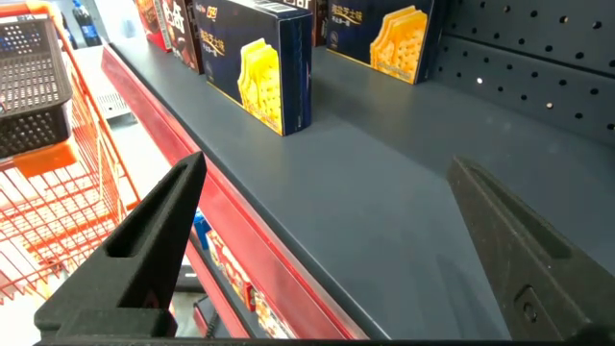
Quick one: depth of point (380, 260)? 207mm
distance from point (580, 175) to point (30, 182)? 746mm
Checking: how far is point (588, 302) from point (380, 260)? 144mm
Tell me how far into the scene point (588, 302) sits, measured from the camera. 66mm
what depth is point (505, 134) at 320mm
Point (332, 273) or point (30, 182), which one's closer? point (332, 273)
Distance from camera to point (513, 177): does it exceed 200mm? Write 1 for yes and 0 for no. 1
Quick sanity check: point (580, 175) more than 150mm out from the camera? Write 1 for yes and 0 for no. 1
